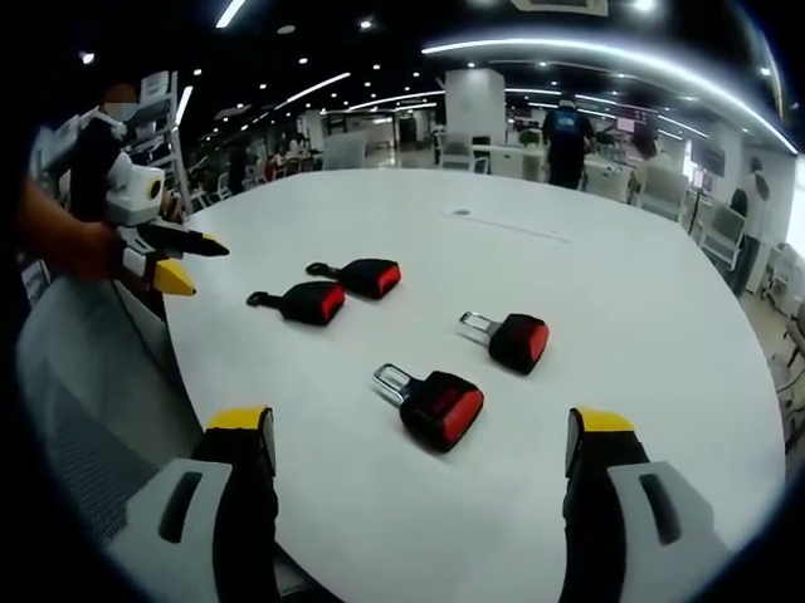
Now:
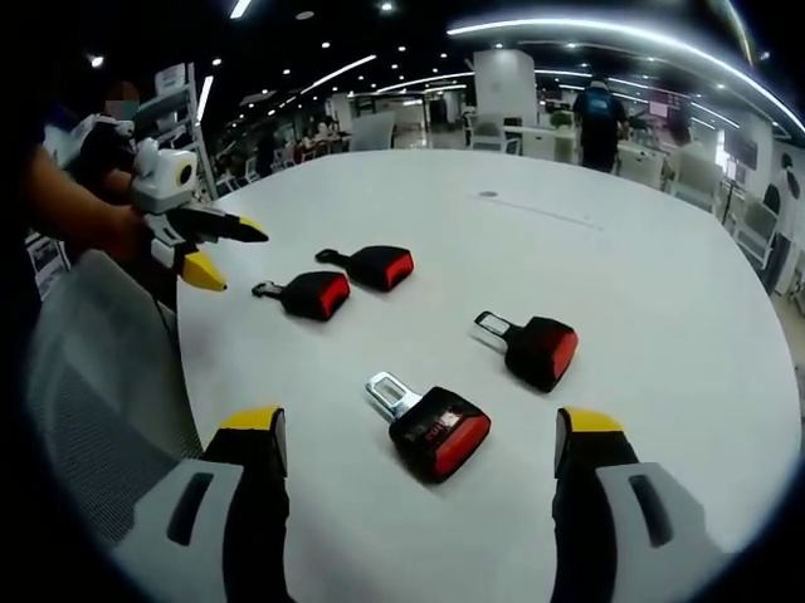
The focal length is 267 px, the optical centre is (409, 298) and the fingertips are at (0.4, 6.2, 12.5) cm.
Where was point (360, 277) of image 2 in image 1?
[352, 286]
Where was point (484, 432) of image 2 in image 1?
[480, 405]
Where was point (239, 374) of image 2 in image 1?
[243, 377]
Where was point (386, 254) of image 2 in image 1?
[376, 266]
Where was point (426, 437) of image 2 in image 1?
[434, 410]
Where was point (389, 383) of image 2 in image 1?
[391, 373]
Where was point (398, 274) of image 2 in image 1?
[387, 283]
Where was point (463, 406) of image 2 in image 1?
[461, 384]
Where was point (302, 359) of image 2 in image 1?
[305, 360]
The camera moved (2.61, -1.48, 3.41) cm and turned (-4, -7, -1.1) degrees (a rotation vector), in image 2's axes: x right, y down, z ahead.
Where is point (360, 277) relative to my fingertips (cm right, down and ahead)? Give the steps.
Same point in image 1: (352, 286)
Lens distortion: small
Corrected for the turn = (352, 286) rotated by (4, 7, 1.1) degrees = (386, 267)
Parallax in x = 386 - 360 = 26 px
Pixels from centre = 386 - 409 = -23 px
Depth = (focal length * move right - pixels from centre * move ahead) / parallax = (267 * 2.61 - (-23) * 3.41) / 26 = (696.87 - (-78.43)) / 26 = 775.3 / 26 = 29.8 cm
Right of the camera ~ -5.6 cm
Down from the camera ~ -2.5 cm
From the fingertips = (right, down, depth) - fingertips = (-5.6, -2.5, 29.8) - (0.4, 6.2, 12.5) = (-6.0, -8.7, 17.3) cm
Would closing now pinch that exact spot? no
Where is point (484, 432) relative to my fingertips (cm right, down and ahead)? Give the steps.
Same point in image 1: (480, 405)
Lens distortion: too large to triangulate
Depth by eye ~ 14.2 cm
Right of the camera ~ 4.5 cm
Down from the camera ~ 8.1 cm
From the fingertips = (right, down, depth) - fingertips = (4.5, 8.1, 14.2) - (0.4, 6.2, 12.5) = (4.1, 1.9, 1.7) cm
Would closing now pinch that exact spot? no
